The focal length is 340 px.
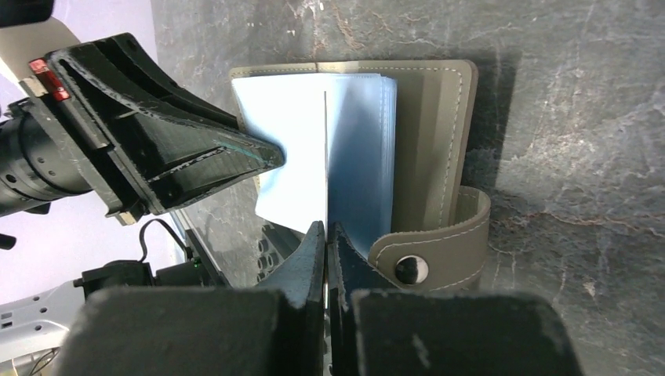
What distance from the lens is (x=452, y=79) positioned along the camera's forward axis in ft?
0.360

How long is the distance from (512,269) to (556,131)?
4.7cm

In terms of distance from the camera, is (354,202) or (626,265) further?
(354,202)

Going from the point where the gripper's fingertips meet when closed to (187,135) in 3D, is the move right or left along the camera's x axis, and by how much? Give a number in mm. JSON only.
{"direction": "left", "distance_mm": 82}

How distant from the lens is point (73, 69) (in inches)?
6.64

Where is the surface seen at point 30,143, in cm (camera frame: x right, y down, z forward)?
(-17.4, -2.6, 19.5)

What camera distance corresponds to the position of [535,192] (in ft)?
0.340

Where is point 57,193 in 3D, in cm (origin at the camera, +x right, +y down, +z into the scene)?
(-17.2, 0.3, 21.1)

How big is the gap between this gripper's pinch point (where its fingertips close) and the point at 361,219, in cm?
1.8

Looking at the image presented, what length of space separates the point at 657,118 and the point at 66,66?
229 mm

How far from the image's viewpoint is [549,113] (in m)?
0.097

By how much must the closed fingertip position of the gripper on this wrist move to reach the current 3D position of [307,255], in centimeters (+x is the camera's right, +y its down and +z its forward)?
(-0.6, 0.3, -4.8)

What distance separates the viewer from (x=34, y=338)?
14.13 inches

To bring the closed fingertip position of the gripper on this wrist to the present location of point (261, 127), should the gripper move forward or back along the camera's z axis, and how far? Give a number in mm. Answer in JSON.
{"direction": "forward", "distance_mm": 38}

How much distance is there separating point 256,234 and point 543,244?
9.84 inches

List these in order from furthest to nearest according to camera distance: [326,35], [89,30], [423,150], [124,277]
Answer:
[89,30]
[124,277]
[326,35]
[423,150]

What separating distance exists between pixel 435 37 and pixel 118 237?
0.770 m

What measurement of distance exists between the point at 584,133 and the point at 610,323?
2.10 inches

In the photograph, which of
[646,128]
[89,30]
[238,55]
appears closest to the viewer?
[646,128]

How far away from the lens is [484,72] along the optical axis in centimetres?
11.1

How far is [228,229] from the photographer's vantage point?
0.384 metres

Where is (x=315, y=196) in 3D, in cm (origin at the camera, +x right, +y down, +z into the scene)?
(-0.8, 0.3, 16.9)

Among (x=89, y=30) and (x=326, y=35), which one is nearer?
(x=326, y=35)

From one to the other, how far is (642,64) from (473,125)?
4.5cm

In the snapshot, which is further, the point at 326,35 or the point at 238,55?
the point at 238,55

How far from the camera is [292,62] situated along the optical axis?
20.9cm

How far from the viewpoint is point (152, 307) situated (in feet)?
0.109
